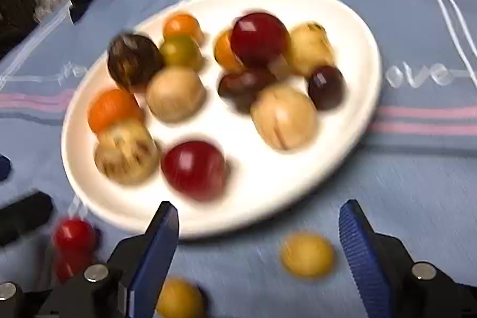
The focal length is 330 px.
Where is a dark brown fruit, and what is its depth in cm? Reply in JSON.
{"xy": [326, 86], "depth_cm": 20.8}
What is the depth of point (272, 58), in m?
0.223
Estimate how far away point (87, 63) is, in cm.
35.7
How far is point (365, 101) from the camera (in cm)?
18.4
